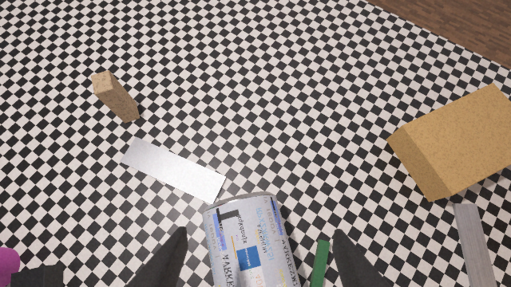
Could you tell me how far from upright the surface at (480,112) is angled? Around 90°
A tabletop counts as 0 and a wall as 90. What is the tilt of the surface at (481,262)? Around 0°
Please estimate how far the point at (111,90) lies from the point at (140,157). Around 0.08 metres
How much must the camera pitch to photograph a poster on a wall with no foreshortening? Around 69°
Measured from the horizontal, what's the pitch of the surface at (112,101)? Around 90°
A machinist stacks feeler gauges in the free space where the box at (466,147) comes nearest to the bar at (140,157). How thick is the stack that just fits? Around 0.20 metres
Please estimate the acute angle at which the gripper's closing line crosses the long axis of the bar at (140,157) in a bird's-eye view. Around 23°
